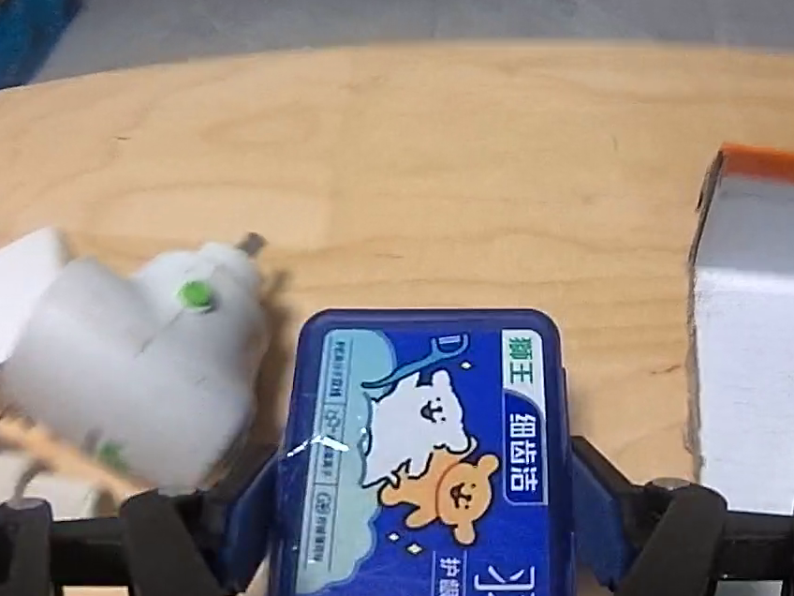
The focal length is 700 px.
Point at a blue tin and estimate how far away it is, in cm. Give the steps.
Pixel: (425, 527)
Endpoints: (279, 476), (569, 482)
Span in the image = √((569 − 279)² + (482 − 476)²) = 290 px
Physical span ≈ 5.1 cm
Distance from the camera = focal length × physical span / span in the image = 700 × 5.1 / 290 = 12.3 cm
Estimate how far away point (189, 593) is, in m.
0.068
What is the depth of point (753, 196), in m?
0.174
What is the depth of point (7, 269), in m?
0.197
